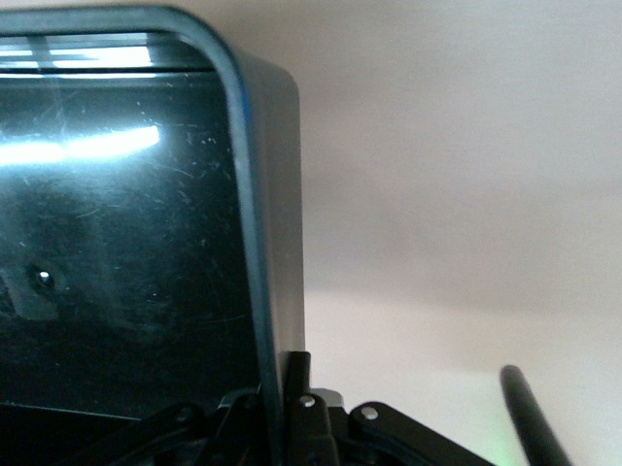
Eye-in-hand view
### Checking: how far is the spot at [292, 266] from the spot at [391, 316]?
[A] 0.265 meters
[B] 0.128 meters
[A] 0.265 meters

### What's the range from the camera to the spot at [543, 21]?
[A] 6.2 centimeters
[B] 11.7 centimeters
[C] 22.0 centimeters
[C] 22.0 centimeters

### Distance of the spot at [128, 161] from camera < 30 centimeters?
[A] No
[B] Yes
[B] Yes

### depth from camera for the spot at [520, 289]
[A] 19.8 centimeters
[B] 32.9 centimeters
[B] 32.9 centimeters

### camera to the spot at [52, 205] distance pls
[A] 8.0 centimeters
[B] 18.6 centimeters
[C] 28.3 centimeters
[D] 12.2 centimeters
[B] 18.6 centimeters

